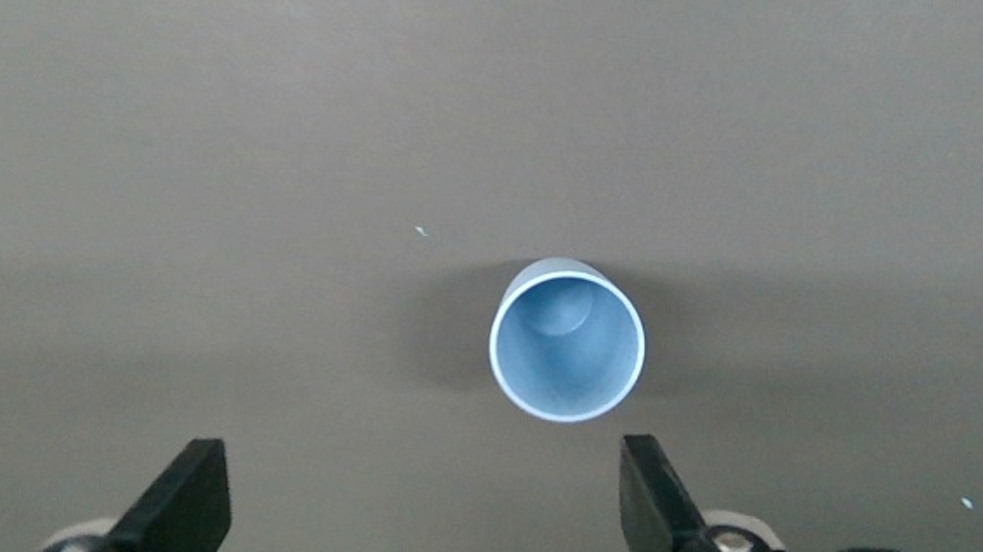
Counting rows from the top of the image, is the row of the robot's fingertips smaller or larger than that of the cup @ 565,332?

larger

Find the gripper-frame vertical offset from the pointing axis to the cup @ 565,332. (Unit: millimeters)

33 millimetres down

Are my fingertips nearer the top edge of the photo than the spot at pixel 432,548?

yes

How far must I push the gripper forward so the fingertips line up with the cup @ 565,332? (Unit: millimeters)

280 millimetres

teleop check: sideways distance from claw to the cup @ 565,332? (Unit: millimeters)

73 millimetres to the right

